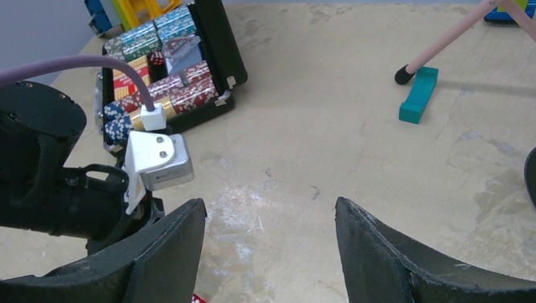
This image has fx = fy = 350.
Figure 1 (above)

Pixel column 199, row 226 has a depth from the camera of thirteen centimetres.
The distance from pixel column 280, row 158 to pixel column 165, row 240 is thirty-seven centimetres.
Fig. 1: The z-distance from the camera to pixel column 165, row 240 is nine centimetres.
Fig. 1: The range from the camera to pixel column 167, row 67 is fifty-nine centimetres.
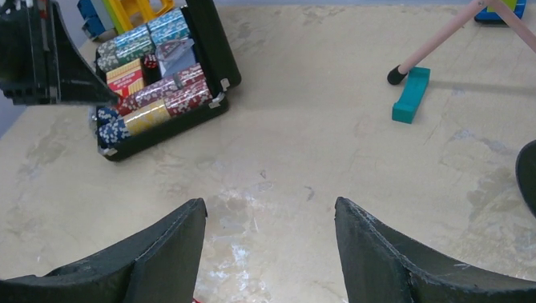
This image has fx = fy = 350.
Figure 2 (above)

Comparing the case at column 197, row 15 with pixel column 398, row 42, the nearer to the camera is the case at column 197, row 15.
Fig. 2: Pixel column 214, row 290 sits thirty-eight centimetres from the camera.
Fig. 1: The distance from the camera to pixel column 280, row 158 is forty-six centimetres.
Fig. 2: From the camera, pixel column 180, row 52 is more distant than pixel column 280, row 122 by nine centimetres.
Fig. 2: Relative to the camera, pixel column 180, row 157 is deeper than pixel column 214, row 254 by ten centimetres.
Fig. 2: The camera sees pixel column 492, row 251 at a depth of thirty-three centimetres.
